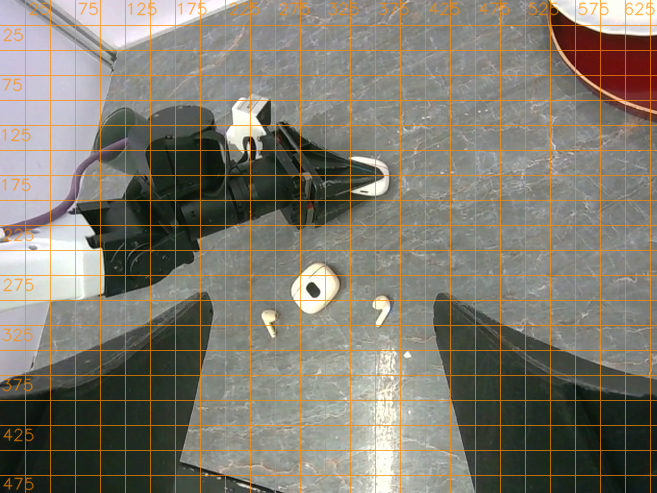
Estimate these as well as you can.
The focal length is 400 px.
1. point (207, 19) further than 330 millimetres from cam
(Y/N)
Y
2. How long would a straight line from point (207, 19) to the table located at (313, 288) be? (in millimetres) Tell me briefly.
Around 563 millimetres, point to point.
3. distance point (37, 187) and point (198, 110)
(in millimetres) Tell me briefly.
~599 millimetres
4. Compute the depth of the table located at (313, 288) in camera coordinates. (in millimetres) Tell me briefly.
About 434 millimetres.
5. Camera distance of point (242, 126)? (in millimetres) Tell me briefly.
It's about 440 millimetres away.
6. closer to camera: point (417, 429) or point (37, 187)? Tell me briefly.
Point (417, 429), it seems.
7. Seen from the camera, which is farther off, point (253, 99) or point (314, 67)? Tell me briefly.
Point (314, 67) lies farther out.
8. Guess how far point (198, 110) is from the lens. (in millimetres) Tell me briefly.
Estimated at 339 millimetres.
